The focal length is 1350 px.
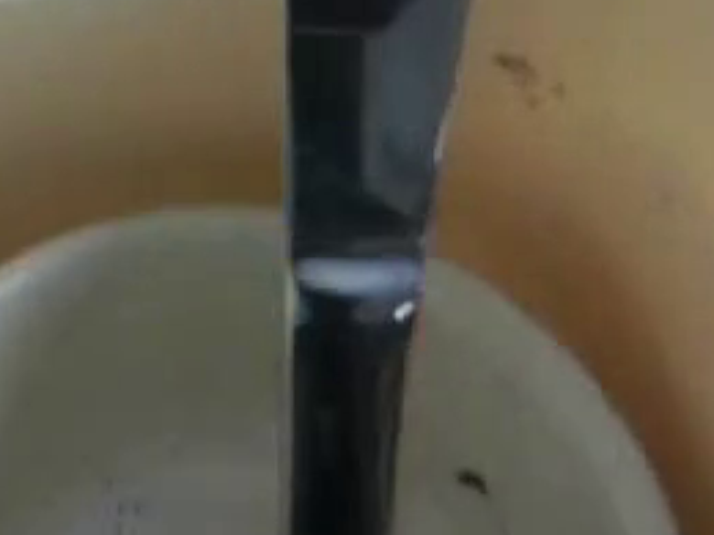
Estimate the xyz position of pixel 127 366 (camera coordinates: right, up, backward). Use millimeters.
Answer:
(-39, -17, -226)

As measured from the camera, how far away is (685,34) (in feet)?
0.673

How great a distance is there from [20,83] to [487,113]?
0.081 m

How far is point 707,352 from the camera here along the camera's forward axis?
0.219 m

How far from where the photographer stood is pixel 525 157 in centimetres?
24.3

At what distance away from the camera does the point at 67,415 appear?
0.218 metres

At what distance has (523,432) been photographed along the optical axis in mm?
228

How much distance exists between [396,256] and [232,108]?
14.6 cm

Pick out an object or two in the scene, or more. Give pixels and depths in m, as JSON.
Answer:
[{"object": "silver table knife", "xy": [361, 86], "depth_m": 0.090}]

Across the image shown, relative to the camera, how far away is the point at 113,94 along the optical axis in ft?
0.745

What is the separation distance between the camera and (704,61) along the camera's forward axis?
205 millimetres

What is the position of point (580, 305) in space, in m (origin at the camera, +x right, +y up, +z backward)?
(0.040, -0.007, -0.245)

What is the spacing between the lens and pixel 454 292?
0.234 metres

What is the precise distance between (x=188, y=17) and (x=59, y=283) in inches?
1.86

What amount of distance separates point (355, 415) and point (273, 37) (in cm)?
13.6
